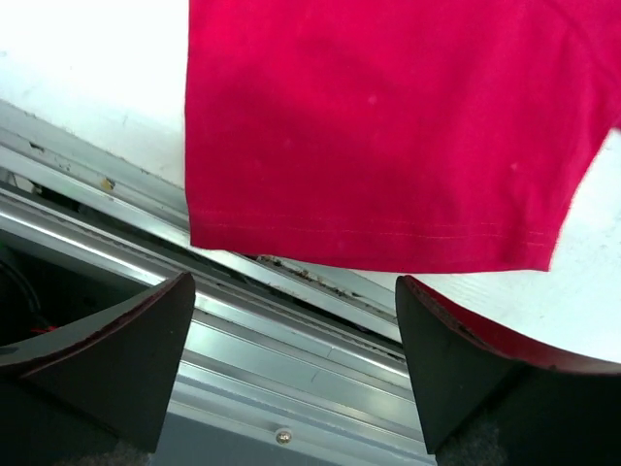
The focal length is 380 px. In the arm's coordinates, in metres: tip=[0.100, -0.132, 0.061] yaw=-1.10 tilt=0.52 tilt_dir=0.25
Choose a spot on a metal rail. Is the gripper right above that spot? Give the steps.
Metal rail: pixel (291, 359)
Spot straight below the gripper: (288, 235)
Gap right in the picture ~ 0.000 m
Gap up in the picture ~ -0.083 m
Picture right, in the arm's axes = (cos(yaw), sin(yaw)) = (cos(-1.10), sin(-1.10)) = (0.454, -0.891)
Picture up, in the arm's axes = (-sin(yaw), cos(yaw)) = (0.891, 0.454)
Move = gap right * picture right + gap up * picture up = 0.000 * (0.454, -0.891) + (-0.083) * (0.891, 0.454) = (-0.074, -0.038) m
New position = tip + move = (0.100, -0.132) + (-0.074, -0.038) = (0.026, -0.170) m
Distance to move = sqrt((-0.074)**2 + (-0.038)**2) = 0.083 m
Lined up (within 0.02 m)? 0.083 >= 0.02, so no
